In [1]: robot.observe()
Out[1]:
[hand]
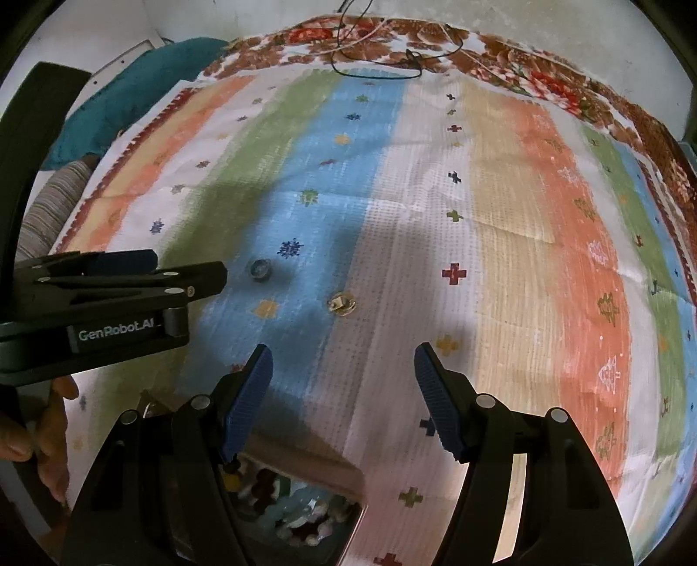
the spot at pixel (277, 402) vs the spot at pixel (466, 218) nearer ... the spot at pixel (277, 402)
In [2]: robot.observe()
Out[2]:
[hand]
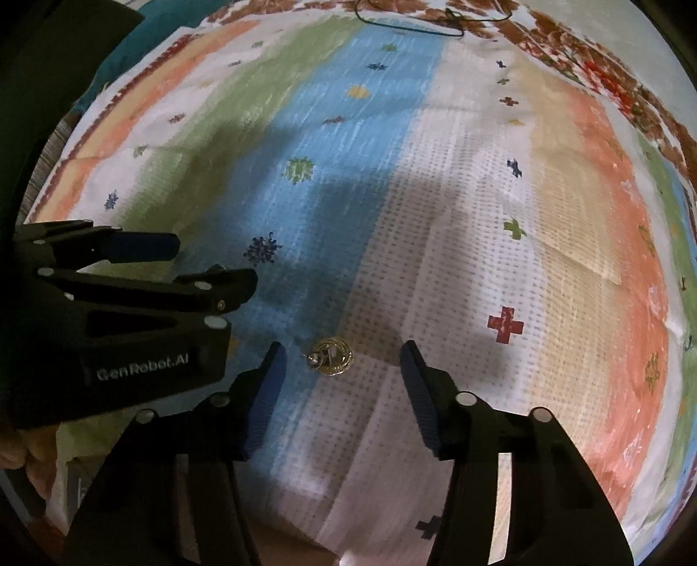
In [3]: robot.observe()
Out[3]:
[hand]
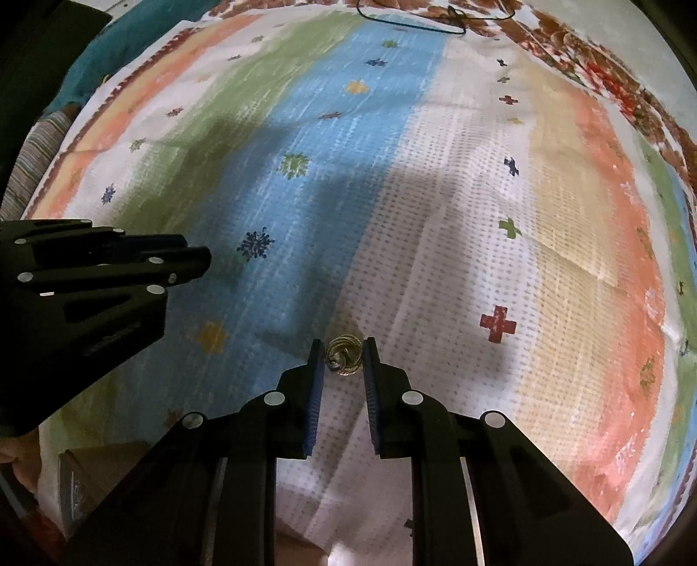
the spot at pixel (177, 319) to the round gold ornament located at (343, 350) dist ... 10.1 cm
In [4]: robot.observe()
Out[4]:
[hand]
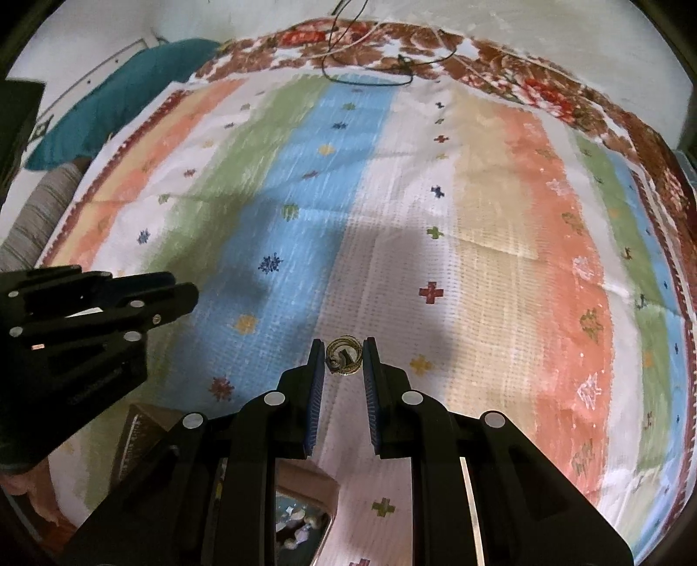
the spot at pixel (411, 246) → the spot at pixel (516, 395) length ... 15.8 cm
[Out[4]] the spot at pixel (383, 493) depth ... 14.5 cm
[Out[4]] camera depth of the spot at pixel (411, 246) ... 23.1 cm
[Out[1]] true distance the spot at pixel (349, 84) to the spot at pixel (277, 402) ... 48.9 cm
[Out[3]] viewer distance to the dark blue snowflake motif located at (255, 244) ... 14.7 cm
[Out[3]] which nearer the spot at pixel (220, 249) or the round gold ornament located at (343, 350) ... the round gold ornament located at (343, 350)
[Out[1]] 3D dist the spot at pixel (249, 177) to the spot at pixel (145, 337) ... 26.2 cm
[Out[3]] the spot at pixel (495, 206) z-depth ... 14.5 cm
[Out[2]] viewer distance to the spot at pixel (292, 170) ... 16.4 cm
